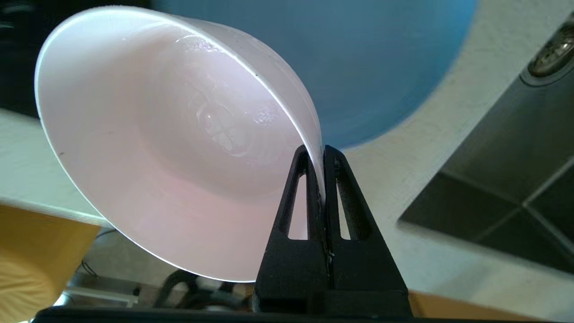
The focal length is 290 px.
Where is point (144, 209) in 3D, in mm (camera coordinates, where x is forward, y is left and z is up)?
(190, 94, -28)

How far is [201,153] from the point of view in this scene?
210 millimetres

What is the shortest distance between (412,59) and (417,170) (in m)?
0.126

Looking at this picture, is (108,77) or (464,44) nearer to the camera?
(108,77)

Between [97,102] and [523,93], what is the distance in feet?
2.233

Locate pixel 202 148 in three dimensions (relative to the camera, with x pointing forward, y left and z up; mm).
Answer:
(208, 61, 12)

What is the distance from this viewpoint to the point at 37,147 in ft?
0.782

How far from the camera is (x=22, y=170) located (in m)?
0.247

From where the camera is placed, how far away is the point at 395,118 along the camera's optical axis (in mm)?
238

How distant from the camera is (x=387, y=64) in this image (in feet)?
0.744

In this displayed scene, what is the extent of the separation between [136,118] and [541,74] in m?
0.675

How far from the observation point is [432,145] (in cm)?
29.2

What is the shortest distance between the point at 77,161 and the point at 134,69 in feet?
0.201

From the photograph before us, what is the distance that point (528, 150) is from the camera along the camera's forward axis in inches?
24.17

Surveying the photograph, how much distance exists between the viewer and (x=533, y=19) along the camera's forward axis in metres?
0.240

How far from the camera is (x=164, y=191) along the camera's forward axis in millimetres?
202

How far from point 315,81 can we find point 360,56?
0.128 ft

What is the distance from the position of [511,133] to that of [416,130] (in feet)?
1.507

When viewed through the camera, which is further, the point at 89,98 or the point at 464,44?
the point at 464,44

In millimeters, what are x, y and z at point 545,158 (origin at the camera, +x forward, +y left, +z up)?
(632, -565, 17)
